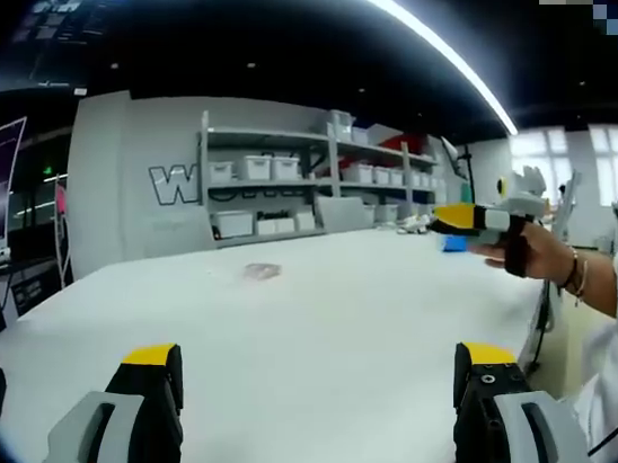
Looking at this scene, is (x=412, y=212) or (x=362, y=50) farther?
(x=412, y=212)

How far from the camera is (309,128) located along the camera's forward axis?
139.71 inches

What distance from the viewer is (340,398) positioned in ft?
0.46

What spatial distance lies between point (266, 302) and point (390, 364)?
23.1cm

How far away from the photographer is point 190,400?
131 millimetres

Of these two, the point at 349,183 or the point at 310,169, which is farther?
the point at 310,169

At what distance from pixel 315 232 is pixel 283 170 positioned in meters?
0.82

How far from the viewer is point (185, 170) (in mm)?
2580

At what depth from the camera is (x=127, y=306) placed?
0.33 metres

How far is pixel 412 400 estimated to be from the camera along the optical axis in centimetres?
12.2

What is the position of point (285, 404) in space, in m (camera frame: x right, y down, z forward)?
(-0.017, 0.121, 0.135)

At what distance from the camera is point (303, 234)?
281.1 cm

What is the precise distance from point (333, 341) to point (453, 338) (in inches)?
4.96

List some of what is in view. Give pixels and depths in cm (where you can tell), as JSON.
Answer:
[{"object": "white table", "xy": [324, 332], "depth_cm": 24.8}, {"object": "small clear resealable bag", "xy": [262, 272]}]

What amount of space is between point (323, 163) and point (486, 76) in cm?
306.4

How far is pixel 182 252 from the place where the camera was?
1305mm

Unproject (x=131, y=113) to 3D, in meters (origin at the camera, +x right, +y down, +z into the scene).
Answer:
(-2.231, -1.506, 2.097)

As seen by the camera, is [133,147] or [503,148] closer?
[133,147]
